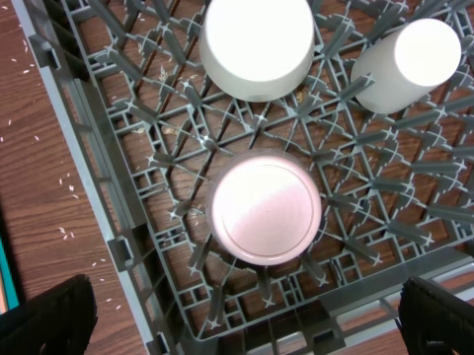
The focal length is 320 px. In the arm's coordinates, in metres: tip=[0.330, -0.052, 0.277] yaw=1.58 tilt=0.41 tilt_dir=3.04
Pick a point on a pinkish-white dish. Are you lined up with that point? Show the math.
Pinkish-white dish: pixel (268, 209)
Going straight down, the gripper lands at: (236, 210)
Error right in the image ≈ 0.027 m
Error up in the image ≈ 0.002 m
Image right, in the arm's axes = (cos(yaw), sin(yaw)) = (cos(1.58), sin(1.58)) = (-0.009, 1.000)
Image up, in the arm's axes = (-sin(yaw), cos(yaw)) = (-1.000, -0.009)
Move = error right × image right + error up × image up = 0.027 × (-0.009, 1.000) + 0.002 × (-1.000, -0.009) = (-0.002, 0.027) m
New position = tip + move = (0.330, -0.052) + (-0.002, 0.027) = (0.328, -0.025) m
Distance to move = √((-0.002)² + 0.027²) = 0.027 m
Lined up (within 0.02 m)? 0.027 ≥ 0.02, so no
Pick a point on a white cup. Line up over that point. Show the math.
White cup: pixel (407, 63)
Going straight down, the gripper lands at: (236, 210)
Error right in the image ≈ 0.138 m
Error up in the image ≈ 0.125 m
Image right, in the arm's axes = (cos(yaw), sin(yaw)) = (cos(1.58), sin(1.58)) = (-0.009, 1.000)
Image up, in the arm's axes = (-sin(yaw), cos(yaw)) = (-1.000, -0.009)
Move = error right × image right + error up × image up = 0.138 × (-0.009, 1.000) + 0.125 × (-1.000, -0.009) = (-0.126, 0.137) m
New position = tip + move = (0.330, -0.052) + (-0.126, 0.137) = (0.204, 0.085) m
Distance to move = √((-0.126)² + 0.137²) = 0.186 m
Lined up to begin with (within 0.02 m)? 0.186 ≥ 0.02, so no
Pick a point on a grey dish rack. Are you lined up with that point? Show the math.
Grey dish rack: pixel (121, 227)
Going straight down, the gripper lands at: (236, 210)
Error right in the image ≈ -0.107 m
Error up in the image ≈ -0.018 m
Image right, in the arm's axes = (cos(yaw), sin(yaw)) = (cos(1.58), sin(1.58)) = (-0.009, 1.000)
Image up, in the arm's axes = (-sin(yaw), cos(yaw)) = (-1.000, -0.009)
Move = error right × image right + error up × image up = -0.107 × (-0.009, 1.000) + (-0.018) × (-1.000, -0.009) = (0.019, -0.107) m
New position = tip + move = (0.330, -0.052) + (0.019, -0.107) = (0.349, -0.159) m
Distance to move = √(0.019² + (-0.107)²) = 0.109 m
Lined up (within 0.02 m)? 0.109 ≥ 0.02, so no
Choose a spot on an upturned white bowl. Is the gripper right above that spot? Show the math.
Upturned white bowl: pixel (259, 44)
Going straight down, the gripper lands at: (236, 210)
Error right in the image ≈ 0.018 m
Error up in the image ≈ 0.146 m
Image right, in the arm's axes = (cos(yaw), sin(yaw)) = (cos(1.58), sin(1.58)) = (-0.009, 1.000)
Image up, in the arm's axes = (-sin(yaw), cos(yaw)) = (-1.000, -0.009)
Move = error right × image right + error up × image up = 0.018 × (-0.009, 1.000) + 0.146 × (-1.000, -0.009) = (-0.146, 0.017) m
New position = tip + move = (0.330, -0.052) + (-0.146, 0.017) = (0.184, -0.035) m
Distance to move = √((-0.146)² + 0.017²) = 0.147 m
Lined up (within 0.02 m)? 0.147 ≥ 0.02, so no
